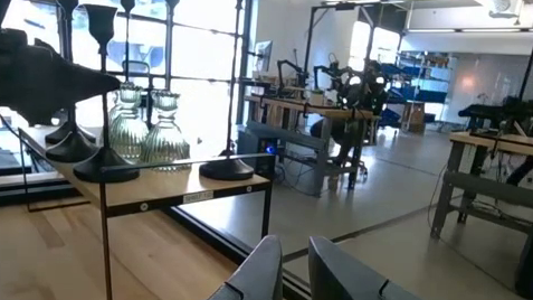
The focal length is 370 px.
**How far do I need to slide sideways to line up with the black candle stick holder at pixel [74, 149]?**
Roughly 249 millimeters left for the black candle stick holder at pixel [74, 149].

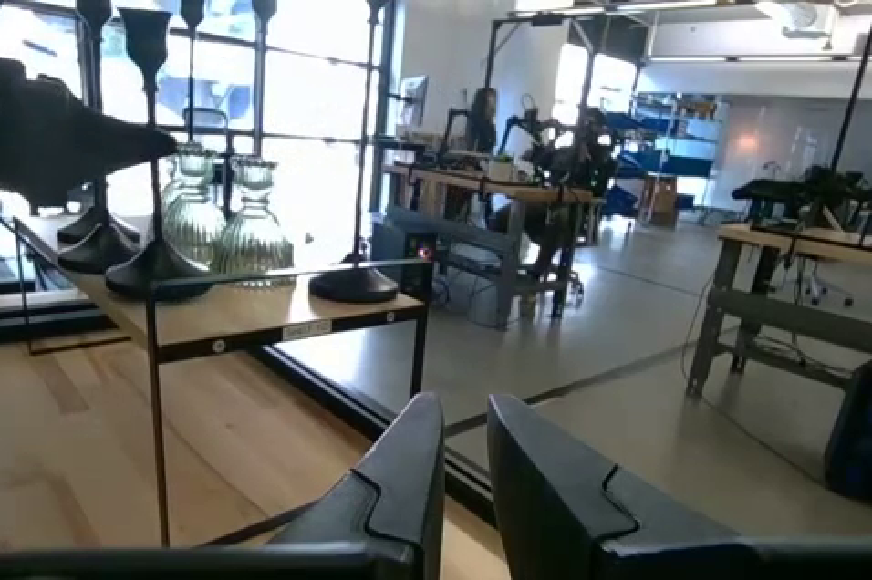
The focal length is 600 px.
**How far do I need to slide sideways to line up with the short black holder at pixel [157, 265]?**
Roughly 195 millimeters left for the short black holder at pixel [157, 265].

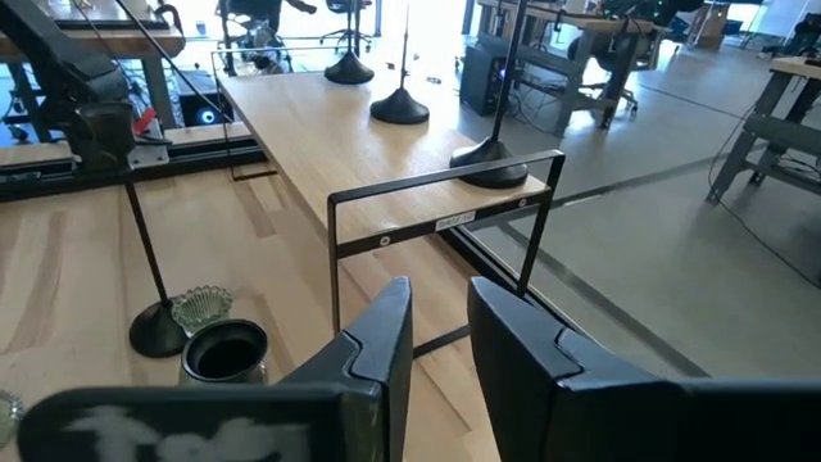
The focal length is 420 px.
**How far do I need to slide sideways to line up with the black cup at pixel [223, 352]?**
Roughly 89 millimeters left for the black cup at pixel [223, 352].

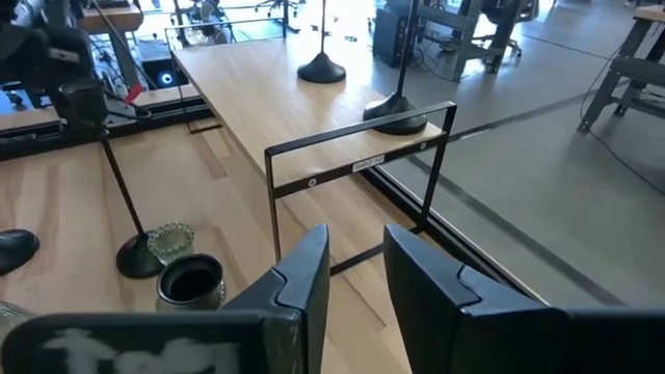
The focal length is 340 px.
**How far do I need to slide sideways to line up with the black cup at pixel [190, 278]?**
Roughly 87 millimeters left for the black cup at pixel [190, 278].

